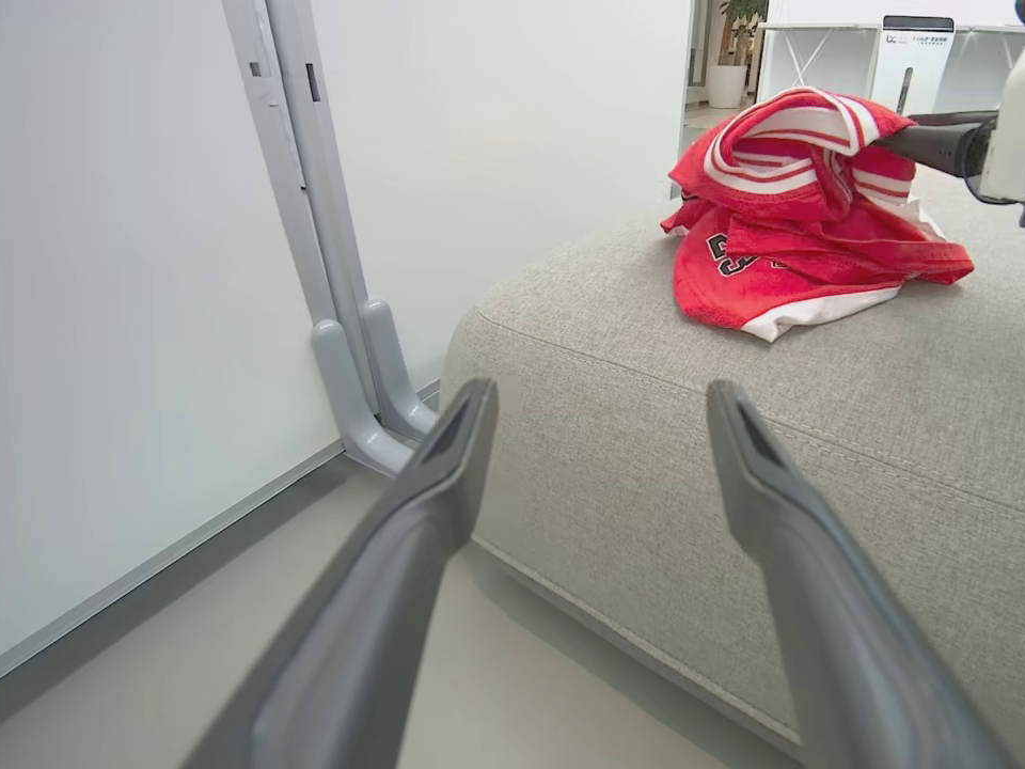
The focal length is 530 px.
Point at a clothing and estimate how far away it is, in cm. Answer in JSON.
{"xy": [802, 222], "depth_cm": 34.3}
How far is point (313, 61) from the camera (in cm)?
50.7
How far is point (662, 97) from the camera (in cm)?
114.3
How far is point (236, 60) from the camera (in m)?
0.45
